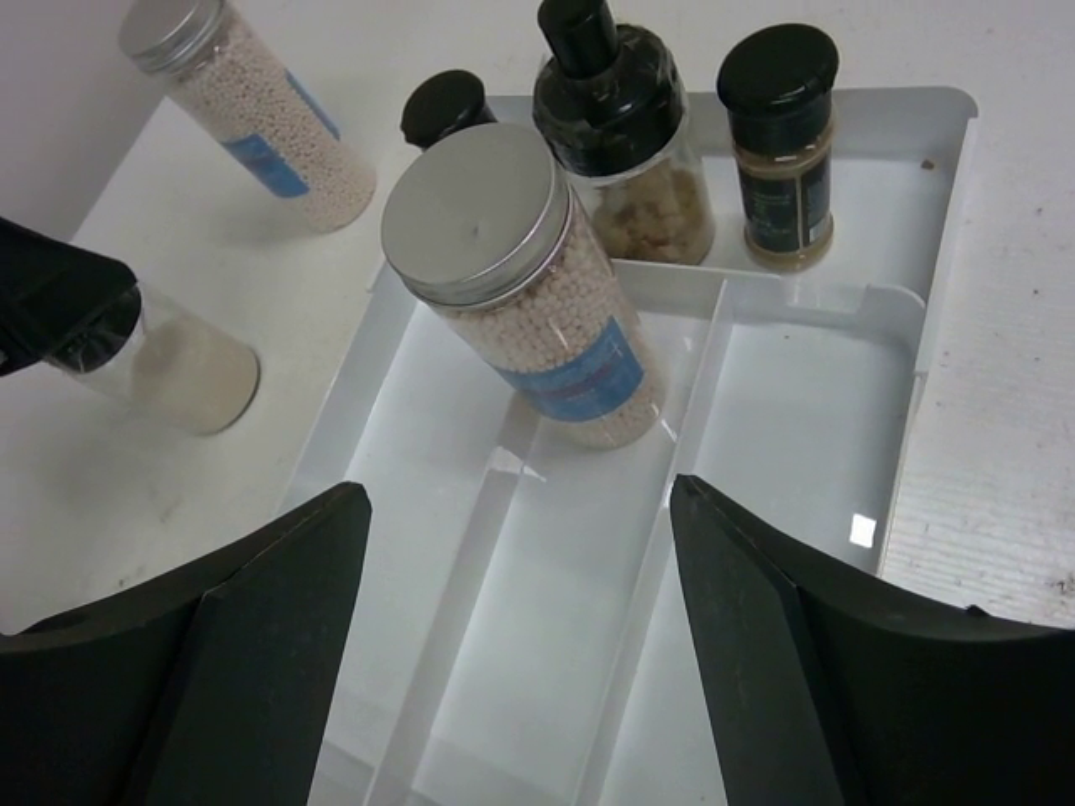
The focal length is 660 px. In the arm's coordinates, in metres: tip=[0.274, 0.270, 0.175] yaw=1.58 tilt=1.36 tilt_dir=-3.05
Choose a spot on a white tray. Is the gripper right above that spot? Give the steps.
White tray: at (521, 672)
Where the gripper would land: (665, 608)
Error right in the image ≈ -0.065 m
Error up in the image ≈ -0.021 m
Image right, in the arm's axes = (cos(yaw), sin(yaw)) = (cos(1.58), sin(1.58)) = (-0.009, 1.000)
Image up, in the arm's axes = (-sin(yaw), cos(yaw)) = (-1.000, -0.009)
Move = error right × image right + error up × image up = -0.065 × (-0.009, 1.000) + (-0.021) × (-1.000, -0.009) = (0.022, -0.065) m
Target = tip + move = (0.274, 0.270) + (0.022, -0.065) = (0.296, 0.205) m
Distance to move = √(0.022² + (-0.065)²) = 0.069 m
Lined up (within 0.02 m)? 0.069 ≥ 0.02, so no
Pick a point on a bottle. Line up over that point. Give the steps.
Bottle: at (778, 76)
Where the gripper would land: (665, 608)
Error right in the image ≈ 0.080 m
Error up in the image ≈ 0.156 m
Image right, in the arm's axes = (cos(yaw), sin(yaw)) = (cos(1.58), sin(1.58)) = (-0.009, 1.000)
Image up, in the arm's axes = (-sin(yaw), cos(yaw)) = (-1.000, -0.009)
Move = error right × image right + error up × image up = 0.080 × (-0.009, 1.000) + 0.156 × (-1.000, -0.009) = (-0.157, 0.079) m
Target = tip + move = (0.274, 0.270) + (-0.157, 0.079) = (0.117, 0.349) m
Distance to move = √((-0.157)² + 0.079²) = 0.176 m
Lined up before moving (within 0.02 m)? 0.176 ≥ 0.02, so no
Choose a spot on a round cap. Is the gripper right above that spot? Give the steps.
Round cap: at (476, 214)
Where the gripper would land: (665, 608)
Error right in the image ≈ -0.012 m
Error up in the image ≈ 0.085 m
Image right, in the arm's axes = (cos(yaw), sin(yaw)) = (cos(1.58), sin(1.58)) = (-0.009, 1.000)
Image up, in the arm's axes = (-sin(yaw), cos(yaw)) = (-1.000, -0.009)
Move = error right × image right + error up × image up = -0.012 × (-0.009, 1.000) + 0.085 × (-1.000, -0.009) = (-0.085, -0.013) m
Target = tip + move = (0.274, 0.270) + (-0.085, -0.013) = (0.189, 0.257) m
Distance to move = √((-0.085)² + (-0.013)²) = 0.086 m
Lined up (within 0.02 m)? 0.086 ≥ 0.02, so no
